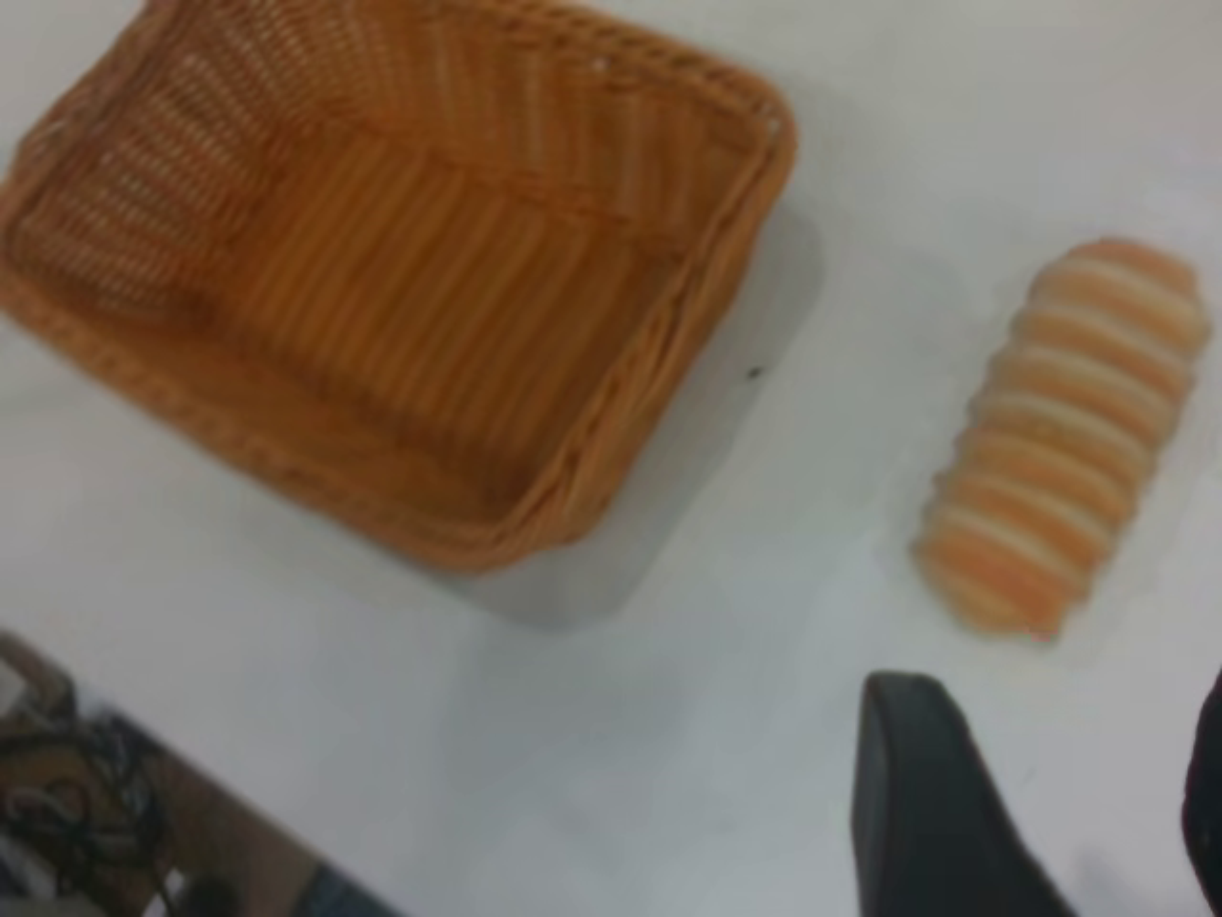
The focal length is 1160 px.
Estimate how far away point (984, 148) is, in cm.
47.9
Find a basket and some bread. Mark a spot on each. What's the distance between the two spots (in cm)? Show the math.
Basket: pixel (480, 547), depth ≈ 36.5 cm
Bread: pixel (1066, 461), depth ≈ 38.2 cm
Gap across the image ≈ 19.2 cm
Depth gap = 38.2 − 36.5 = 1.7 cm
Total distance = √(gap across the image² + depth gap²) = √(19.2² + 1.7²) = 19.3 cm
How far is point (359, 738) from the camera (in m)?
0.454
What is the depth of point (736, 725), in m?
0.419
